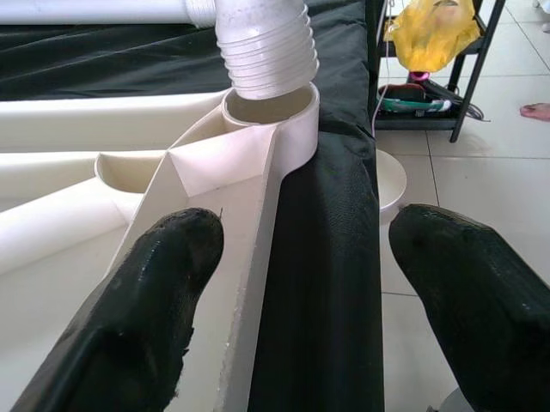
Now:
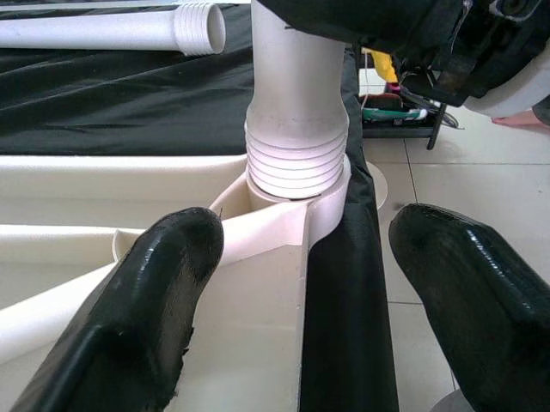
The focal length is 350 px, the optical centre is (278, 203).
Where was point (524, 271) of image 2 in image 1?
on the gripper
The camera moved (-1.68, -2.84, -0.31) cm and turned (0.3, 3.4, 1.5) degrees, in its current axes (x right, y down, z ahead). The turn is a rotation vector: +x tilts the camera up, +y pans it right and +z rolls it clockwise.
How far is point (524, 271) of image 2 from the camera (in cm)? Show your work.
Match in image 1: it moves with the camera, so can't triangulate
Depth ≈ 6.3 cm
